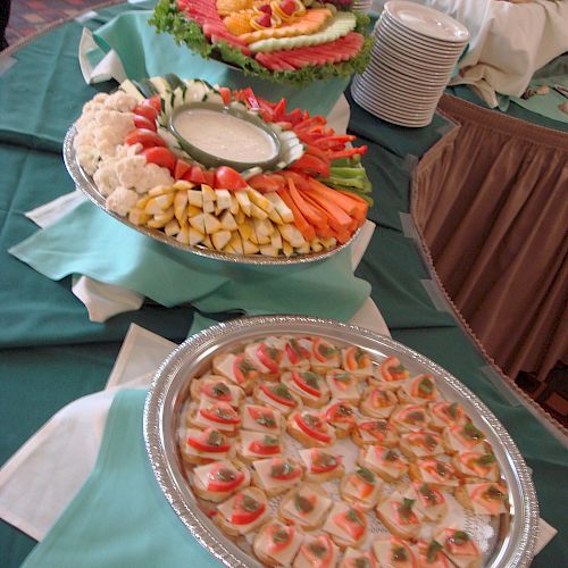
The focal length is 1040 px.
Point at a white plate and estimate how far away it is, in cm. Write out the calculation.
Pixel: (418, 41)
Endpoints: (377, 27), (459, 53)
Size in the image = √((459 − 377)² + (53 − 27)²) = 86 px
Physical size ≈ 15.3 cm
Depth = focal length × physical size / size in the image = 1040 × 15.3 / 86 = 185.0 cm
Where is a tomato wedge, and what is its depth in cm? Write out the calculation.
Pixel: (209, 442)
Endpoints: (188, 440), (230, 444)
Size in the image = √((230 − 188)² + (444 − 440)²) = 42 px
Physical size ≈ 4.5 cm
Depth = focal length × physical size / size in the image = 1040 × 4.5 / 42 = 111.4 cm
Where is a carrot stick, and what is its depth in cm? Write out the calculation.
Pixel: (341, 199)
Endpoints: (309, 181), (366, 214)
Size in the image = √((366 − 309)² + (214 − 181)²) = 66 px
Physical size ≈ 8.8 cm
Depth = focal length × physical size / size in the image = 1040 × 8.8 / 66 = 138.7 cm
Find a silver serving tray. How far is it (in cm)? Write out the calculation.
Pixel: (170, 240)
Endpoints: (66, 167), (325, 258)
Size in the image = √((325 − 66)² + (258 − 167)²) = 275 px
Physical size ≈ 34.5 cm
Depth = focal length × physical size / size in the image = 1040 × 34.5 / 275 = 130.5 cm
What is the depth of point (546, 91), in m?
2.443
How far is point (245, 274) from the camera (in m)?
1.356
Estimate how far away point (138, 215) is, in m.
1.264
